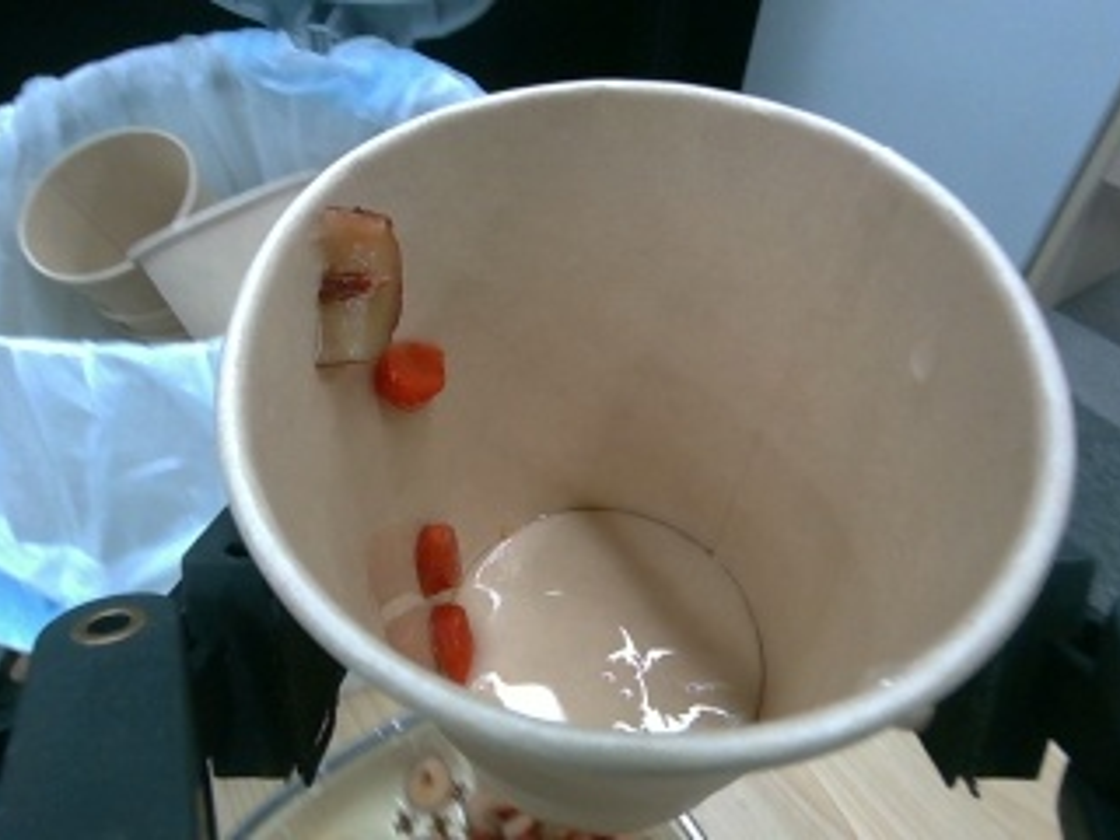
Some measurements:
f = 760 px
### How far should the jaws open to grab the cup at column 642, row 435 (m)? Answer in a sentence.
Side to side, the width of the cup at column 642, row 435 is about 0.07 m.

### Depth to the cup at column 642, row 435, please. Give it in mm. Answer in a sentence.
The cup at column 642, row 435 lies at roughly 158 mm from the camera.

